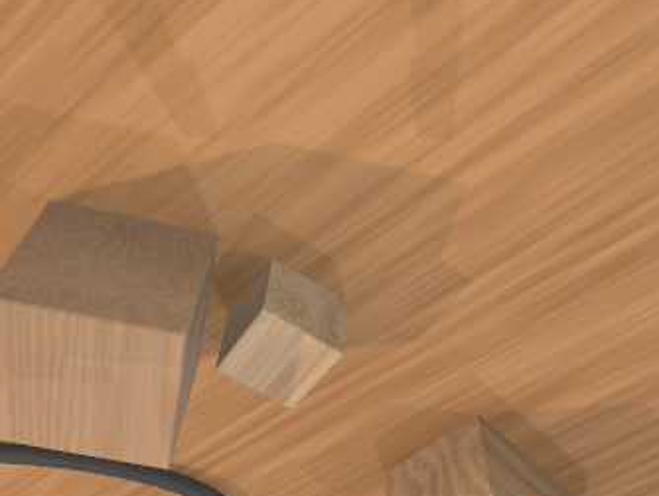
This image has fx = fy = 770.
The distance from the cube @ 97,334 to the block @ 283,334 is 0.046 metres.
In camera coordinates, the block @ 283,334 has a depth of 0.193 metres.
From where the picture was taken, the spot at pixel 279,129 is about 0.191 metres away.
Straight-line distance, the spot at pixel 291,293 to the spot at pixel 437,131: 0.056 metres.
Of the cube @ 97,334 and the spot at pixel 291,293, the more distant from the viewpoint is the spot at pixel 291,293.
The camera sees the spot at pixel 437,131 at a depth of 0.189 metres.
